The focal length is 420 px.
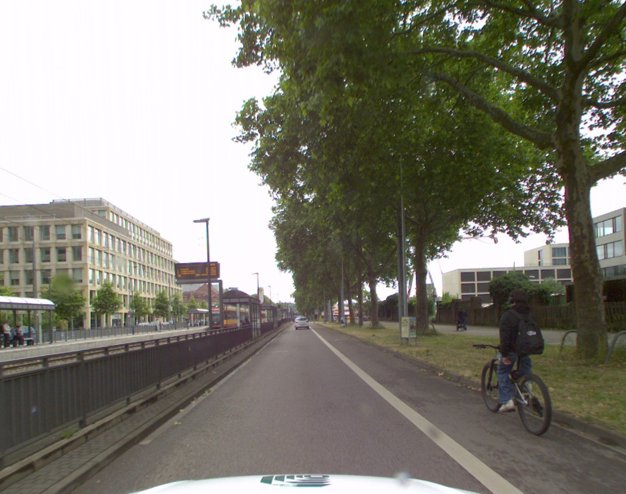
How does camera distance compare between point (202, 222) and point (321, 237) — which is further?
point (321, 237)

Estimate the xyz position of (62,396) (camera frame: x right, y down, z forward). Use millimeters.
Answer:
(-2890, 1675, 4447)

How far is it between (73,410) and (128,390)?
1528 mm

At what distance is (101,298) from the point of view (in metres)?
61.3

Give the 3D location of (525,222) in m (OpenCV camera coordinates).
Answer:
(11.10, -1.15, 23.27)

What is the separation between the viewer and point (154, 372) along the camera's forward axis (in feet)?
24.3

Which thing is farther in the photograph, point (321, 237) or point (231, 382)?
point (321, 237)

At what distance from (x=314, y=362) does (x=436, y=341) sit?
7.62 m

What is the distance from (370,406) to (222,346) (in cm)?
877

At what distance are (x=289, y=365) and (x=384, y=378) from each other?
4251 mm

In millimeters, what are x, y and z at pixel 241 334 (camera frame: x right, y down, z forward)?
(-3429, 4065, 19201)

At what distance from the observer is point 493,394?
640cm

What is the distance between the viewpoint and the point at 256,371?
11697 mm

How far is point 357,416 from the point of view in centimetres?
607

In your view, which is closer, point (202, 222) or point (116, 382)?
point (116, 382)

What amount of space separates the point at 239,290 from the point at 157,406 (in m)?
19.2

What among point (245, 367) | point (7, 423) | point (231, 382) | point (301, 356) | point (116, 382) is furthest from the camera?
point (301, 356)

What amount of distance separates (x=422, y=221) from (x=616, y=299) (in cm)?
1011

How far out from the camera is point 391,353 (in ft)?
49.4

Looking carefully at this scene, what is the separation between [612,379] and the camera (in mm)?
7966

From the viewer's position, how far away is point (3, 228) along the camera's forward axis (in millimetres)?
69752

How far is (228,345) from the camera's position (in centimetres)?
1536

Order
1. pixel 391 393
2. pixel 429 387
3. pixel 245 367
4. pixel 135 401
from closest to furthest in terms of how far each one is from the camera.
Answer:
pixel 135 401
pixel 391 393
pixel 429 387
pixel 245 367
